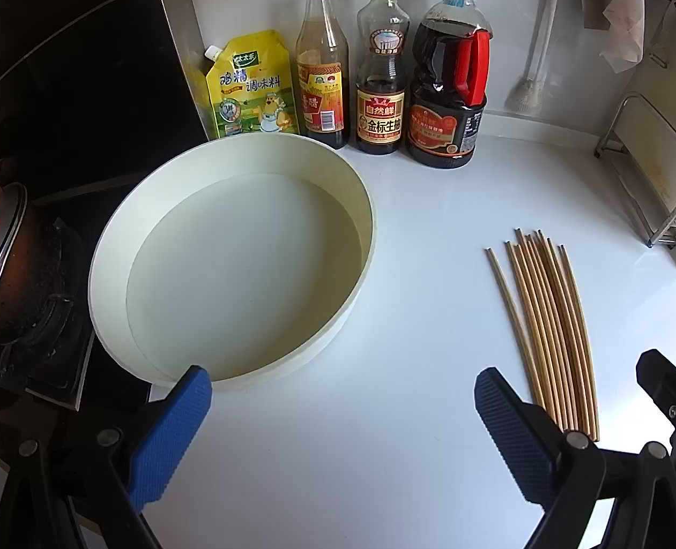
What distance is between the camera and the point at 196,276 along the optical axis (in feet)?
1.05

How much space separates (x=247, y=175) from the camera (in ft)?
1.28

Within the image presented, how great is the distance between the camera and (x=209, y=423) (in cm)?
26.1

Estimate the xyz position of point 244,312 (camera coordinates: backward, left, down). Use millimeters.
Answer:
(-294, 87, 35)

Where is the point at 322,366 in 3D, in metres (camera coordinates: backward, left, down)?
(-0.289, 0.014, 0.083)

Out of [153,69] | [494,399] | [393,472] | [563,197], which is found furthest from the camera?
[563,197]

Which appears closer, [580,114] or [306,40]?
[306,40]

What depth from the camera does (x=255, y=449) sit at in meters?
0.25

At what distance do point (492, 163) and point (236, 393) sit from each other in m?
0.45

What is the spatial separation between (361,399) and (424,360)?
0.223 ft

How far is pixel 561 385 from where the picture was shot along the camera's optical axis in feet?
0.83

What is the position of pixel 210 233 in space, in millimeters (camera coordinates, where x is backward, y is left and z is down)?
(-347, 143, -46)

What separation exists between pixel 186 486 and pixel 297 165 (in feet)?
1.18

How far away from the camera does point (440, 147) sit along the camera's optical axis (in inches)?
15.30

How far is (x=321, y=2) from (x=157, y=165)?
0.34 m

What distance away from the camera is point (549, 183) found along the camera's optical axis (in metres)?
0.40

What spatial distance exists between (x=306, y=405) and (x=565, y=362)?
25.7 cm

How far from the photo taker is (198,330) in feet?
0.94

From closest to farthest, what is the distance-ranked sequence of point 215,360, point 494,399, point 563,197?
point 494,399
point 215,360
point 563,197

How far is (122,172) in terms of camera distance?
17.54 inches

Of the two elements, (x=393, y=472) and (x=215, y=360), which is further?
(x=215, y=360)

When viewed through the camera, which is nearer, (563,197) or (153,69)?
(153,69)

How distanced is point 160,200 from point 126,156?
0.544 ft
